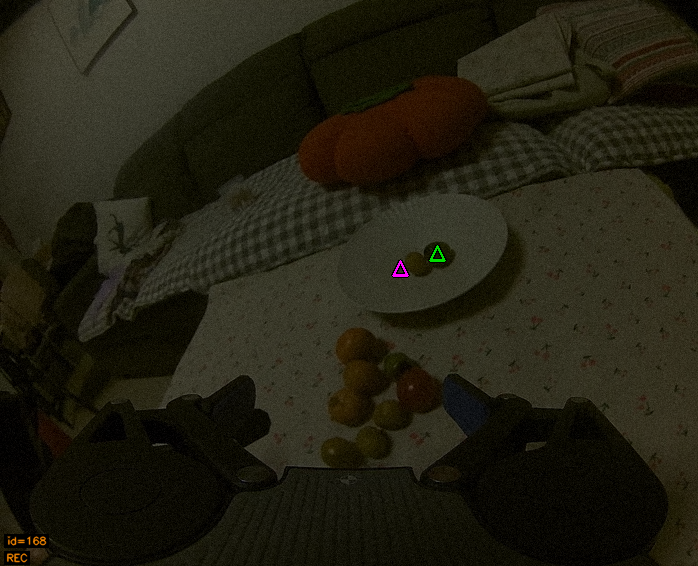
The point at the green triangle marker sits 36.9 centimeters from the camera.
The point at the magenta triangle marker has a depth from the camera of 40.5 centimeters.
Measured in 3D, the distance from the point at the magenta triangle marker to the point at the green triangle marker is 5.5 centimeters.
